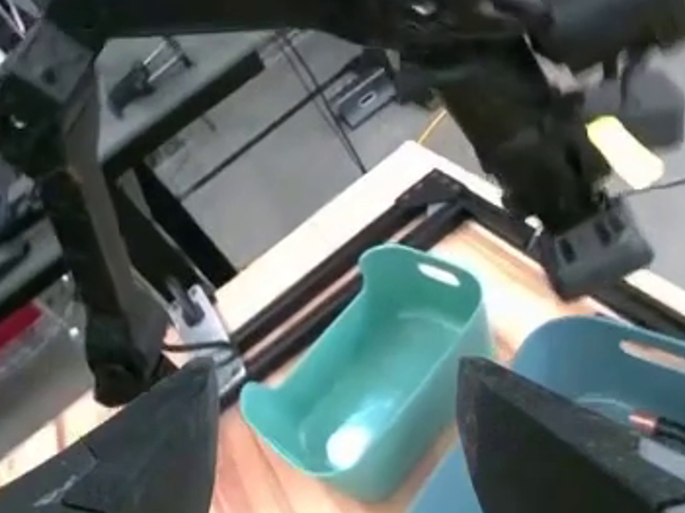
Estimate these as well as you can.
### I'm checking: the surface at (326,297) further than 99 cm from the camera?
No

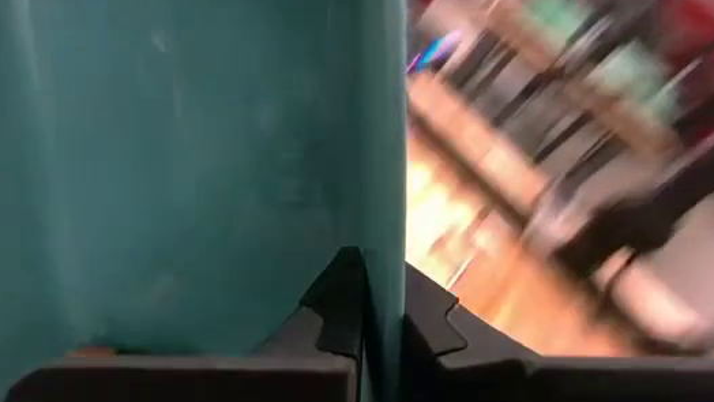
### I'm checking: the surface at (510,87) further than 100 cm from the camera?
Yes

